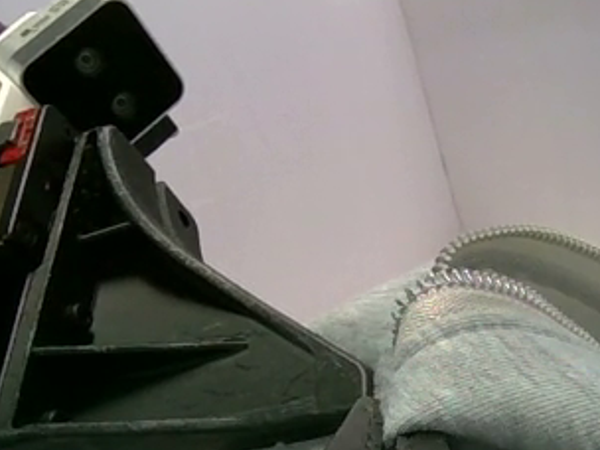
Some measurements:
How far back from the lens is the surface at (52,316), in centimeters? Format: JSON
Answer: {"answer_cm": 19.4}
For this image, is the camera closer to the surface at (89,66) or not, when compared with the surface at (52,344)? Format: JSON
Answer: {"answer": false}
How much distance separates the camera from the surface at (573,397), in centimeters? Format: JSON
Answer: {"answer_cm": 12.1}
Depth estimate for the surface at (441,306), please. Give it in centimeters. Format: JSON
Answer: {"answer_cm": 15.4}
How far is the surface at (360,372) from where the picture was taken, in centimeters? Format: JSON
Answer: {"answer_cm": 16.6}
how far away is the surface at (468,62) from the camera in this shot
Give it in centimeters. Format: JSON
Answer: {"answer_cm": 89.0}
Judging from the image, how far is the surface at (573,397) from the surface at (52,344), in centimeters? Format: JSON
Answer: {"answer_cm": 12.4}
